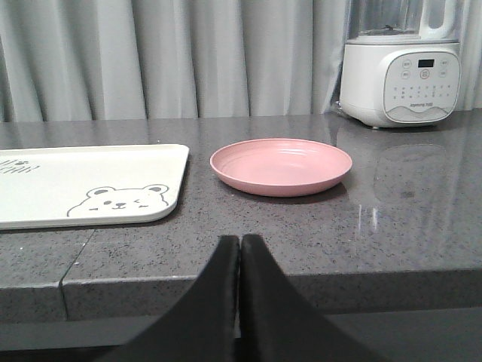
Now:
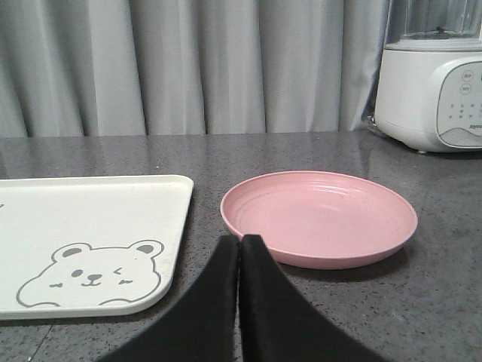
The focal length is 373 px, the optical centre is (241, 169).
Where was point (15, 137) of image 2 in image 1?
[32, 121]
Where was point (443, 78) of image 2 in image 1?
[388, 66]
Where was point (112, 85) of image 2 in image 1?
[117, 76]
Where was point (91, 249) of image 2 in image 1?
[115, 190]
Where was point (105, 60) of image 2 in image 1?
[111, 54]
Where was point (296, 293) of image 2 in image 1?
on the gripper
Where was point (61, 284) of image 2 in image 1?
[97, 208]
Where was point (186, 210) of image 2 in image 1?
[184, 165]
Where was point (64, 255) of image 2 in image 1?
[95, 193]
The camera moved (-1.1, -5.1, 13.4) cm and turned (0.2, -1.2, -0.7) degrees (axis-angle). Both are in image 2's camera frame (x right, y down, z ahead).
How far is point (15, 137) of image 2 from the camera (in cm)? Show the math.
In image 1: (32, 121)
Lens distortion: small
Without the rotation = (32, 121) rotated by (-0.2, 1.2, 0.7) degrees = (43, 120)
Disparity in x = 43 - 15 = 28 px
Pixels from centre = 43 - 241 = -198 px
Depth = (focal length * move right - pixels from centre * move ahead) / disparity = (373 * (-1.1) - (-198) * 13.4) / 28 = (-410.3 - (-2653.2)) / 28 = 2242.9 / 28 = 80.1 cm
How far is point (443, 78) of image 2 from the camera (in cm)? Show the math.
In image 1: (388, 66)
Lens distortion: small
Without the rotation = (388, 66) rotated by (-0.2, 1.2, 0.7) degrees = (398, 68)
Disparity in x = 398 - 443 = -45 px
Pixels from centre = 398 - 241 = 157 px
Depth = (focal length * move right - pixels from centre * move ahead) / disparity = (373 * (-1.1) - 157 * 13.4) / (-45) = (-410.3 - 2103.8) / (-45) = -2514.1 / (-45) = 55.9 cm
